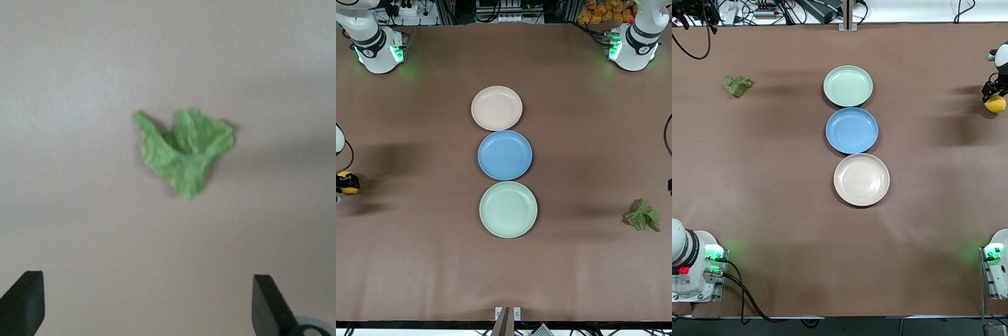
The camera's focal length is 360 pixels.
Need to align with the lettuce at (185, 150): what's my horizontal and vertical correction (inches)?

right by 1 in / up by 2 in

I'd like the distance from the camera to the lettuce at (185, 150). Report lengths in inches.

17 in

